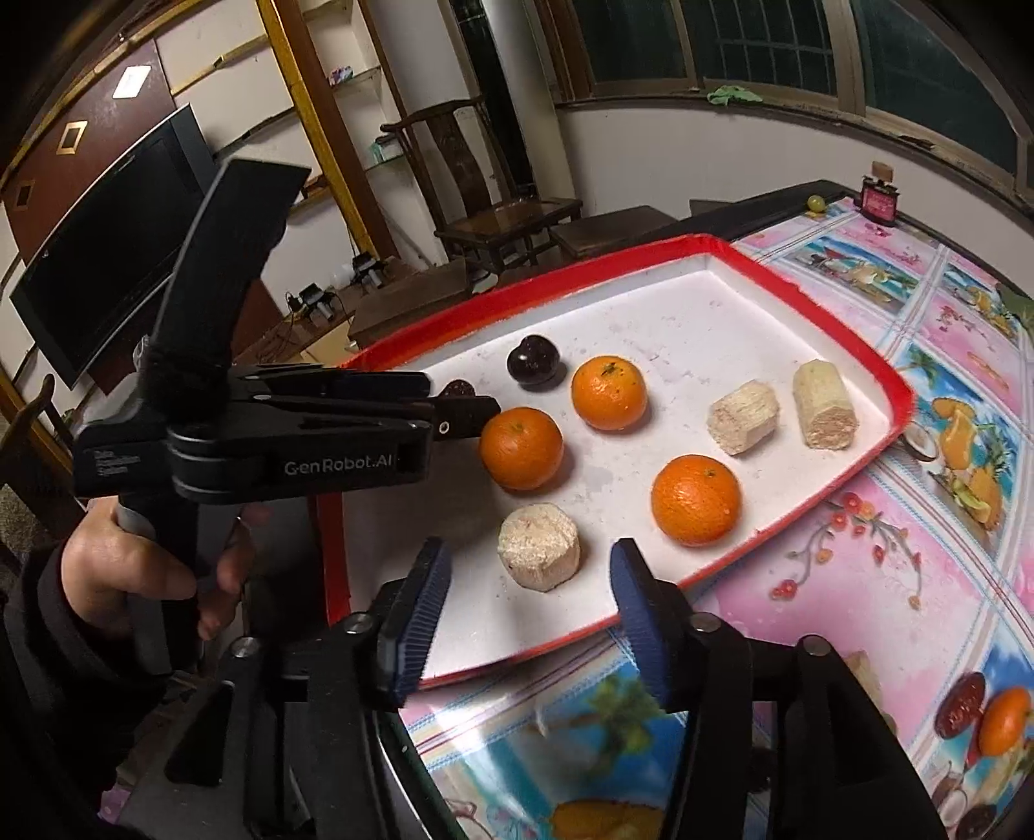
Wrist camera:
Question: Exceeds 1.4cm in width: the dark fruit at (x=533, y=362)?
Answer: yes

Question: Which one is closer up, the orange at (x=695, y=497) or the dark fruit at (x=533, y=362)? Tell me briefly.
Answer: Looks like the orange.

